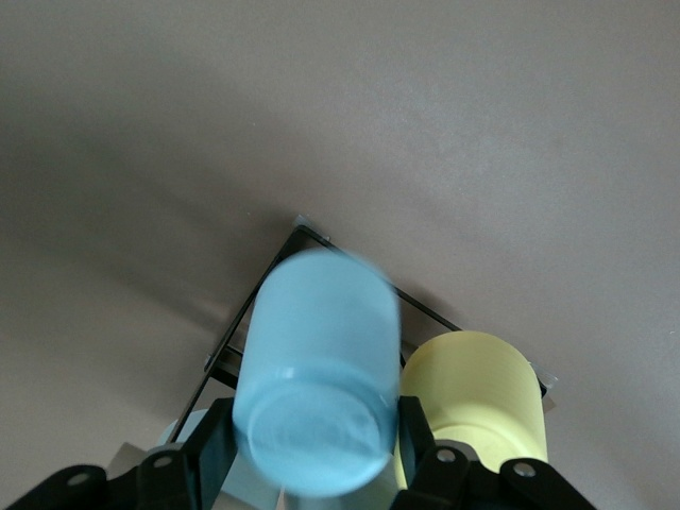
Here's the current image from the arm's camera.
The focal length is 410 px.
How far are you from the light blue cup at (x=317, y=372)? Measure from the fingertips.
3.6 cm.
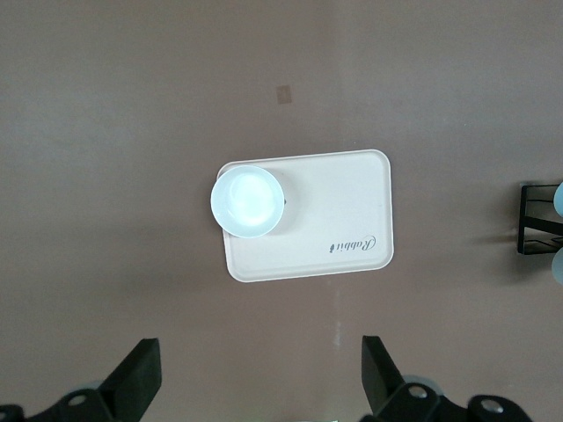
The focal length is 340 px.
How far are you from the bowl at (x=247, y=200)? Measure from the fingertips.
43.7 cm.
